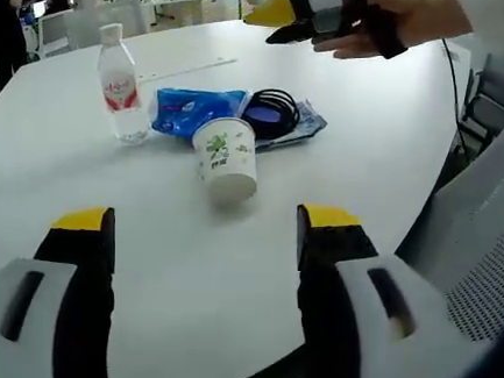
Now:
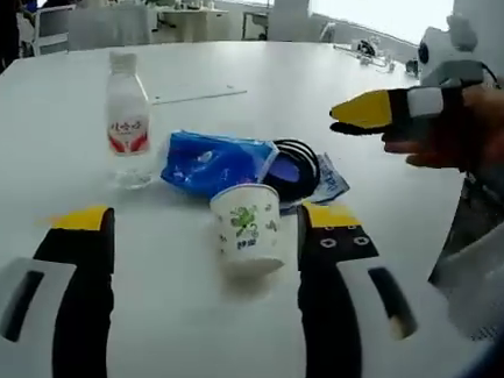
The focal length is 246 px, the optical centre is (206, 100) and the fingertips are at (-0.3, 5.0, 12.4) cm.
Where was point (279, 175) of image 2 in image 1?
[259, 117]
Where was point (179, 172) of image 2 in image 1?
[168, 123]
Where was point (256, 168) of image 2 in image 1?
[232, 109]
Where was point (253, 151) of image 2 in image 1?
[229, 97]
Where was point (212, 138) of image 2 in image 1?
[193, 91]
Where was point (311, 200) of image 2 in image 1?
[291, 137]
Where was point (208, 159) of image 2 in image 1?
[191, 109]
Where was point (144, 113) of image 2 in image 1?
[132, 73]
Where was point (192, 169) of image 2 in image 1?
[179, 119]
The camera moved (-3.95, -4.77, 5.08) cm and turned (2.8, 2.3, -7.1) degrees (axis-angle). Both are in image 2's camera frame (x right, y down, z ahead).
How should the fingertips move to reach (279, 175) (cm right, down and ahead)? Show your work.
Same point in image 1: (259, 117)
Lens distortion: too large to triangulate
Depth by eye ~ 32.7 cm
Right of the camera ~ 10.5 cm
Down from the camera ~ 10.5 cm
From the fingertips = (right, down, depth) - fingertips = (10.5, 10.5, 32.7) - (-0.3, 5.0, 12.4) = (10.8, 5.5, 20.3) cm
Between the fingers? no
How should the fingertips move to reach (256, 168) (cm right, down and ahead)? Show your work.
Same point in image 1: (232, 109)
Lens distortion: small
With the camera's turn undone = (232, 109) rotated by (-2.8, -2.3, 7.1) degrees = (220, 124)
Shift in y = 124 - 168 = -44 px
Pixels from centre = 124 - 100 = 24 px
Depth = (focal length * move down - pixels from centre * move ahead) / shift = (246 * (-4.77) - 24 * 5.08) / (-44) = (-1173.42 - 121.92) / (-44) = -1295.34 / (-44) = 29.4 cm
Right of the camera ~ 6.3 cm
Down from the camera ~ 8.3 cm
From the fingertips = (right, down, depth) - fingertips = (6.3, 8.3, 29.4) - (-0.3, 5.0, 12.4) = (6.6, 3.3, 17.0) cm
Between the fingers? no
